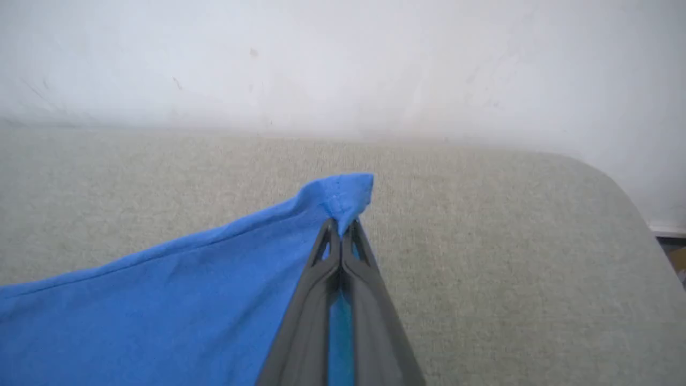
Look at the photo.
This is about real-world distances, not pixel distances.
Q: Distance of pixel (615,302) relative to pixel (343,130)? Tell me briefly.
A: Straight line: 35.3 centimetres.
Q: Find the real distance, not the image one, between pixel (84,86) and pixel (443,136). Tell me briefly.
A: They're about 56.3 centimetres apart.
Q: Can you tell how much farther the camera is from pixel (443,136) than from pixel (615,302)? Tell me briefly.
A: The gap is 20.5 centimetres.
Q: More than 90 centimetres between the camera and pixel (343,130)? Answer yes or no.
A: no
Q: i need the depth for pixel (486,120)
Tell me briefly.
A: Roughly 37.0 centimetres.
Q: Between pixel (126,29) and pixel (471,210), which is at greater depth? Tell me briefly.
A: That would be pixel (126,29).
